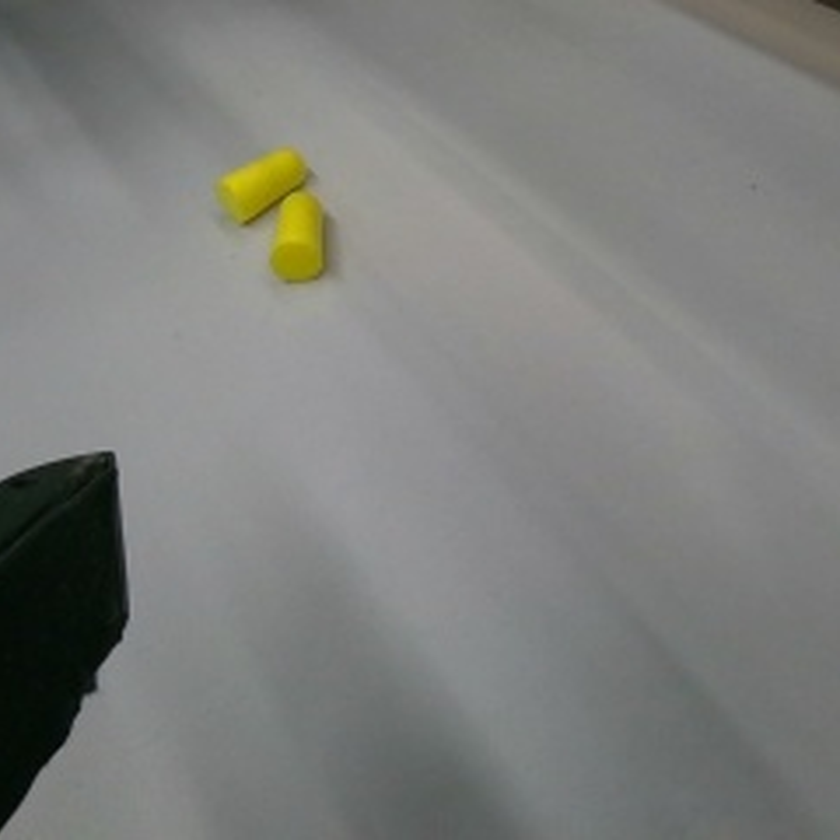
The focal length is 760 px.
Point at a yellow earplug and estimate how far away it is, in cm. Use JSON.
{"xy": [253, 183], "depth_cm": 19.8}
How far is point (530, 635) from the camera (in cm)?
13.1
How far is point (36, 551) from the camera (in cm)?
6.7
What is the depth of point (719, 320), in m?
0.166
